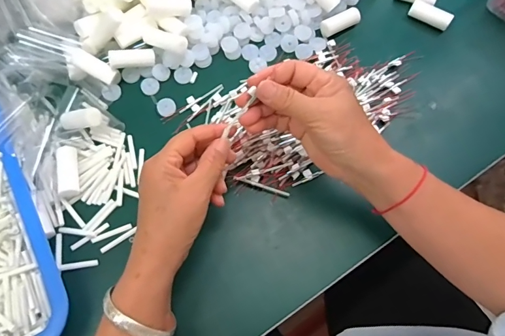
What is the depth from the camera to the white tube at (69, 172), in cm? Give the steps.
Edge pixels: (65, 145), (69, 200)
True span across the view ≈ 5.6 cm
Apparent span = sqrt((69 - 65)^2 + (200 - 145)^2) = 55 px
Focal length ≈ 390 px
Depth = focal length * true span / apparent span = 390 * 5.6 / 55 = 39.7 cm
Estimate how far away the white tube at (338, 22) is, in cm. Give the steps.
Edge pixels: (320, 32), (360, 12)
True span across the view ≈ 5.4 cm
Apparent span = sqrt((360 - 320)^2 + (32 - 12)^2) = 45 px
Depth = focal length * true span / apparent span = 390 * 5.4 / 45 = 46.8 cm
